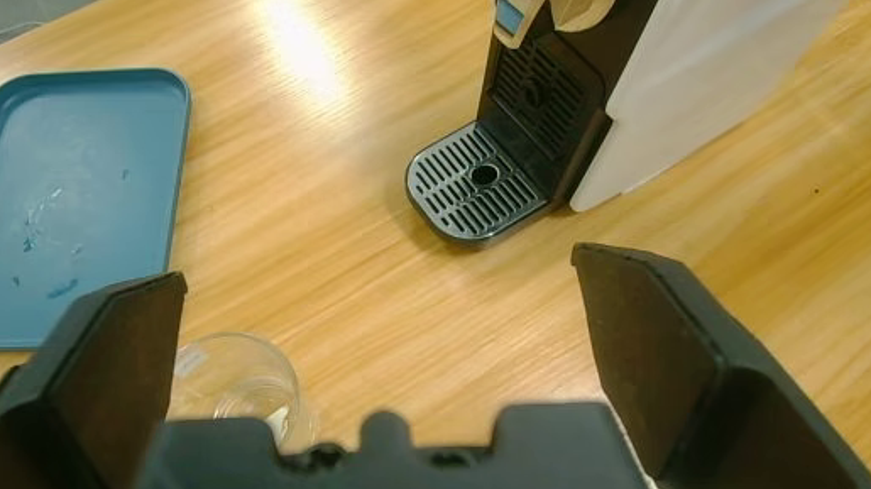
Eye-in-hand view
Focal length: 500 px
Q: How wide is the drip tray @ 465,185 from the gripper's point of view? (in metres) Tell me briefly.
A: Approximately 0.084 meters.
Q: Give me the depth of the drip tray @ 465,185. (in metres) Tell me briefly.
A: The camera is 0.346 meters from the drip tray @ 465,185.
